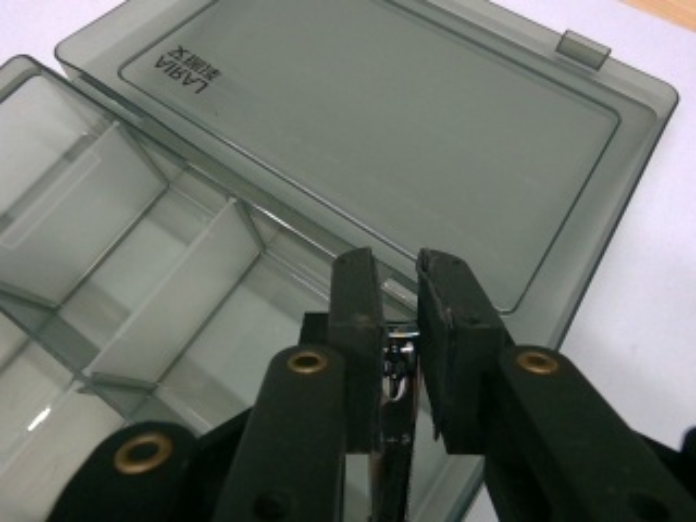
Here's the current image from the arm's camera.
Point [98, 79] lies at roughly 18.2 cm from the camera.
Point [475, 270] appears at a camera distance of 16.5 cm.
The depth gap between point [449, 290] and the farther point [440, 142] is 10.3 cm.
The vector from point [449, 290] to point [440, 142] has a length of 11.7 cm.
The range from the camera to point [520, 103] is 18.9 cm.
